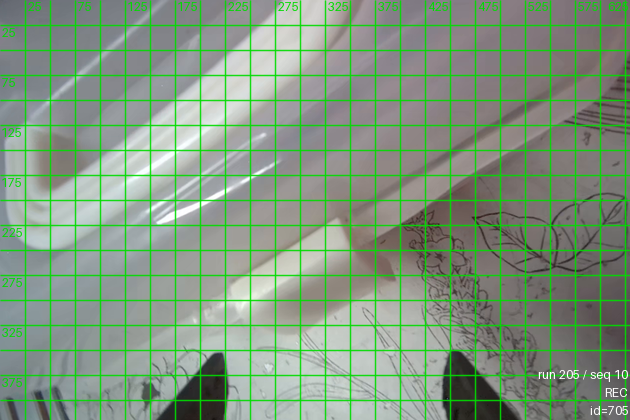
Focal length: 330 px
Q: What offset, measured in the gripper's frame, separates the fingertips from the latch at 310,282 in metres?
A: Left by 0.009 m / up by 0.010 m / forward by 0.025 m
